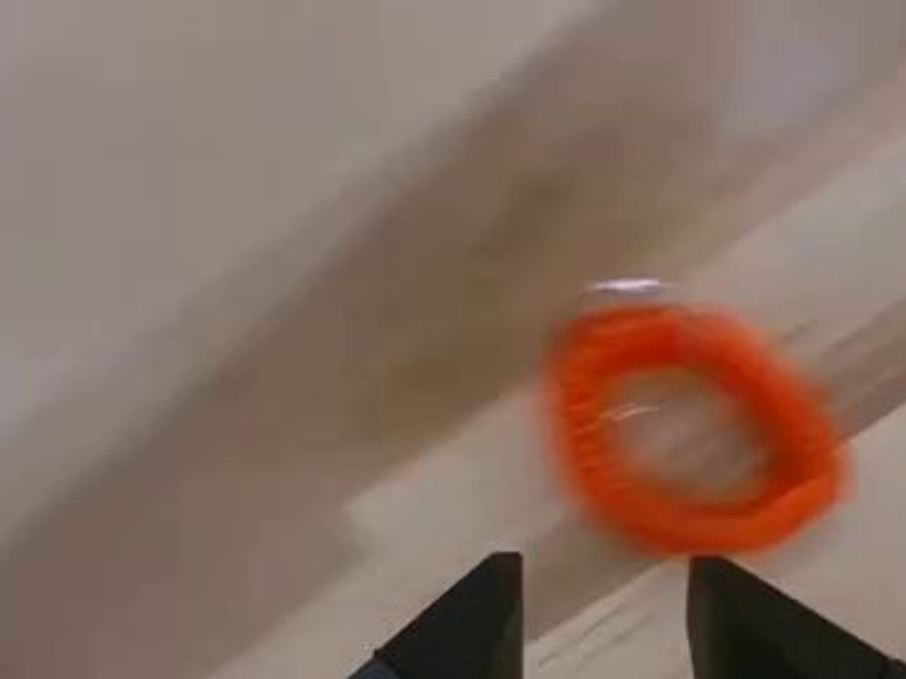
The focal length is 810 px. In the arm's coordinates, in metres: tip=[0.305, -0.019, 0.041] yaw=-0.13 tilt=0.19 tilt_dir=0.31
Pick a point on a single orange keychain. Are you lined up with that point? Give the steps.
Single orange keychain: pixel (692, 428)
Going straight down, the gripper lands at: (570, 513)
Offset right in the picture ≈ 0.021 m
Offset up in the picture ≈ 0.015 m
Picture right, in the arm's axes = (cos(yaw), sin(yaw)) = (cos(-0.13), sin(-0.13)) = (0.992, -0.130)
Picture up, in the arm's axes = (-sin(yaw), cos(yaw)) = (0.130, 0.992)
Move = offset right × picture right + offset up × picture up = 0.021 × (0.992, -0.130) + 0.015 × (0.130, 0.992) = (0.023, 0.012) m
Target = tip + move = (0.305, -0.019) + (0.023, 0.012) = (0.328, -0.007) m
Length of the move = √(0.023² + 0.012²) = 0.026 m
Lined up (within 0.02 m)? 0.026 ≥ 0.02, so no
